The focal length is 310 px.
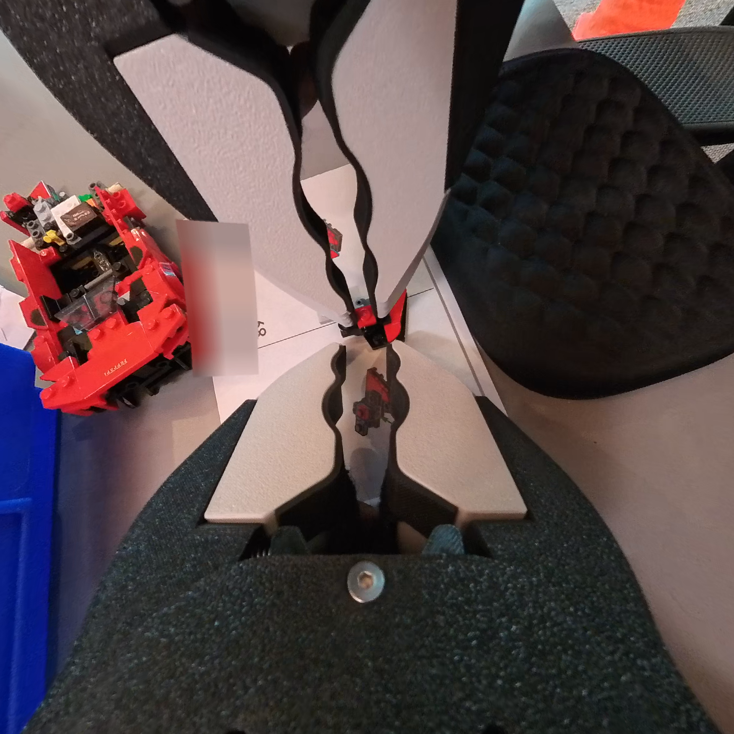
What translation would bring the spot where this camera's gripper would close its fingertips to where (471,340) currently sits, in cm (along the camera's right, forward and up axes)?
(5.0, 0.1, 0.4)

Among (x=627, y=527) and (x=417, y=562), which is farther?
(x=627, y=527)

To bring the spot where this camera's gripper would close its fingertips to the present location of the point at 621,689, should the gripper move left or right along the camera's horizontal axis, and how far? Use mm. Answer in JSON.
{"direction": "right", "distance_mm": 33}

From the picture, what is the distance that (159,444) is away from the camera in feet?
0.489

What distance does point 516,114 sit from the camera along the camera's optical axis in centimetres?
15.5

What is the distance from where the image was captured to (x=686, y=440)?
0.411ft

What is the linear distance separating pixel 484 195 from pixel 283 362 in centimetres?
12.5

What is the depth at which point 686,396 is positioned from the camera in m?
0.130

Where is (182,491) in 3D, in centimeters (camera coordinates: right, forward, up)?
(-4.1, 6.8, -2.8)

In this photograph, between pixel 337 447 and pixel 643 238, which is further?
pixel 643 238

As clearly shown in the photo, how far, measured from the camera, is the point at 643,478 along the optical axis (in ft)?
0.405

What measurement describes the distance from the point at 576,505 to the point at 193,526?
0.259 ft

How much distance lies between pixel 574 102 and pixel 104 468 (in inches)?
11.48

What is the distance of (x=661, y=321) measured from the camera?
0.402 ft

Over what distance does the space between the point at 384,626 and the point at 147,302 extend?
0.152 metres

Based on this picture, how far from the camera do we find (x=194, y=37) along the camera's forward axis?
0.180 ft

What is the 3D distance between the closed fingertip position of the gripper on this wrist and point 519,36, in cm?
22.7

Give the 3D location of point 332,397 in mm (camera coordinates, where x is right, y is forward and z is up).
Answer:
(-11, 98, -10)

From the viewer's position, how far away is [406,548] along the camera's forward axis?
0.124 metres

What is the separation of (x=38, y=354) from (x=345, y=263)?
14.4 cm

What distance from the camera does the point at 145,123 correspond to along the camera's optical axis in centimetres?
6.3

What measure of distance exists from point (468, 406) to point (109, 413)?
0.568 ft

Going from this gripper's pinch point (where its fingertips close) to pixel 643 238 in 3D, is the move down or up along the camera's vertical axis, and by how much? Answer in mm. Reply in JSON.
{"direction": "up", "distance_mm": 46}

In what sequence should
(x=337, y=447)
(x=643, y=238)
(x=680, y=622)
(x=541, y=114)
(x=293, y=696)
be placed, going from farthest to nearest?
(x=541, y=114) > (x=643, y=238) > (x=680, y=622) > (x=337, y=447) > (x=293, y=696)

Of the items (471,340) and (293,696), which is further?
(471,340)

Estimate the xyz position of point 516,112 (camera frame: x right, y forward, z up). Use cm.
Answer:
(7.5, 15.5, 12.9)

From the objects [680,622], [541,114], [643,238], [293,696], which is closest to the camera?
[293,696]
